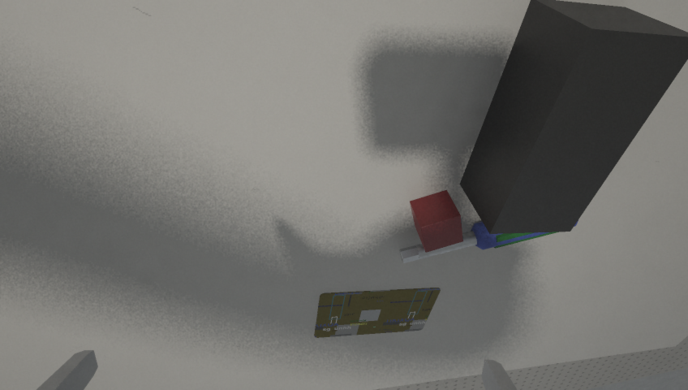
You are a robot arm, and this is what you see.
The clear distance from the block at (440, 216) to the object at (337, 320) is 0.061m.
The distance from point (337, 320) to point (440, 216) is 0.124m.
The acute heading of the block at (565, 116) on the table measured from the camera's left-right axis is 83°.
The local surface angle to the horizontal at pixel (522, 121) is 90°.
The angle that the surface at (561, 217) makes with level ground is 0°.
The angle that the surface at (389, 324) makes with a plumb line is 90°.
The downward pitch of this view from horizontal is 49°.
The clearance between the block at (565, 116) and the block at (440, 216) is 0.008m.
